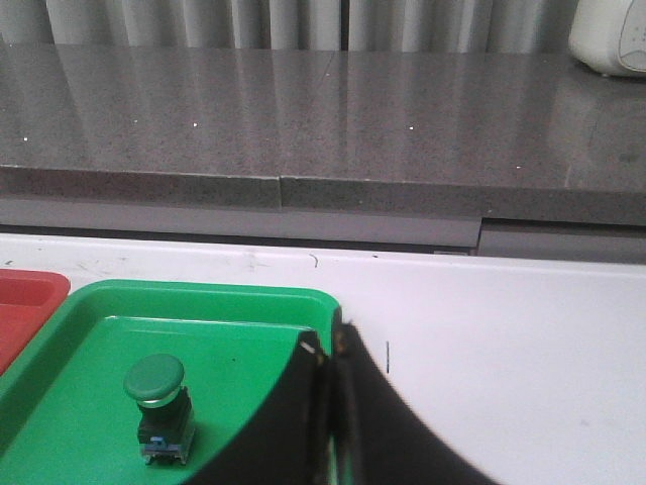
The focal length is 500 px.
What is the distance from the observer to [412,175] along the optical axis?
543 millimetres

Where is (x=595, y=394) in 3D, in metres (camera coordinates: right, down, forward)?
(0.221, 0.131, 0.402)

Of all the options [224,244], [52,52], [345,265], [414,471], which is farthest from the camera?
[52,52]

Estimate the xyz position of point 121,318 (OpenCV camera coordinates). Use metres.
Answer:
(-0.192, 0.085, 0.485)

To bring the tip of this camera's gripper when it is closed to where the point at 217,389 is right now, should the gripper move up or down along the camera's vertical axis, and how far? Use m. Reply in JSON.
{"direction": "down", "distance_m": 0.098}

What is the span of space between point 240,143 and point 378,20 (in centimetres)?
63.0

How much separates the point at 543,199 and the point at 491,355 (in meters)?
0.181

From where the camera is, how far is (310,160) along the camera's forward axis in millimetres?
581

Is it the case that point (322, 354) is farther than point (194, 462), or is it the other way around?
point (194, 462)

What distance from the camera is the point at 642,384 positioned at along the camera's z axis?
16.13 inches

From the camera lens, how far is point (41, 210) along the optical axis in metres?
0.611

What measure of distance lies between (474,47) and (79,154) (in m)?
0.852

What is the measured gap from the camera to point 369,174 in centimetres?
54.4

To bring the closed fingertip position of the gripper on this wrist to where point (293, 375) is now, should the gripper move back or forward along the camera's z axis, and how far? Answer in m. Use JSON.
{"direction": "back", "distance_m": 0.026}

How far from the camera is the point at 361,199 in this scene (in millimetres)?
543

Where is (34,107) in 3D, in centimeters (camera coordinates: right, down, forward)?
(-42.8, -18.5, 75.2)

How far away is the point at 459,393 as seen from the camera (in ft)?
1.329

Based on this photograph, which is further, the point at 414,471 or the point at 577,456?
the point at 577,456

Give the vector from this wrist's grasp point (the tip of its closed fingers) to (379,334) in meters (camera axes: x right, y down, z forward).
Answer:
(0.052, 0.065, 0.347)

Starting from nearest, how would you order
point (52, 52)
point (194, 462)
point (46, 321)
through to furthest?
point (194, 462) < point (46, 321) < point (52, 52)

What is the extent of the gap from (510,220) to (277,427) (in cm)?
52.7

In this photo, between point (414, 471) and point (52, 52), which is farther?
point (52, 52)

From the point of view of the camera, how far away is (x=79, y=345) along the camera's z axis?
1.476 ft

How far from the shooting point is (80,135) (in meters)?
0.653

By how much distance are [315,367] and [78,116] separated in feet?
2.413

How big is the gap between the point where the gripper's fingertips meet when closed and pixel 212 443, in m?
0.290

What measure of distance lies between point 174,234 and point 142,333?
173mm
